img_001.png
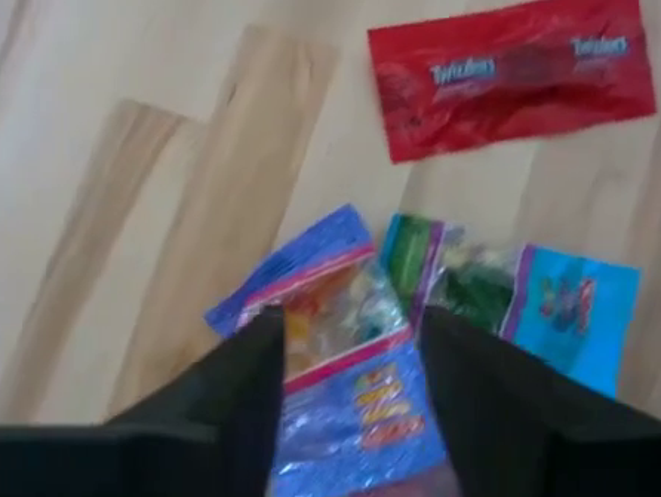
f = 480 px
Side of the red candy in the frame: right.
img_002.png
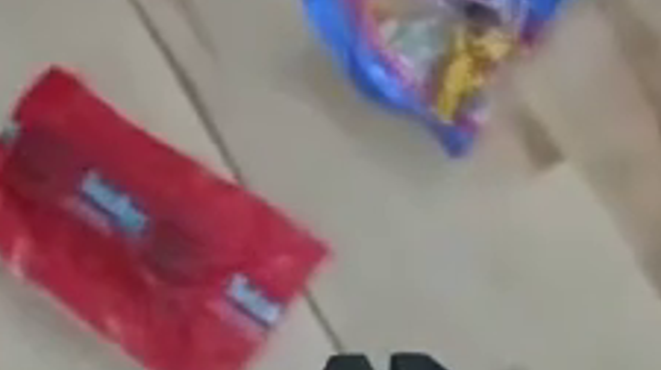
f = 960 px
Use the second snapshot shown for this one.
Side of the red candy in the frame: left.
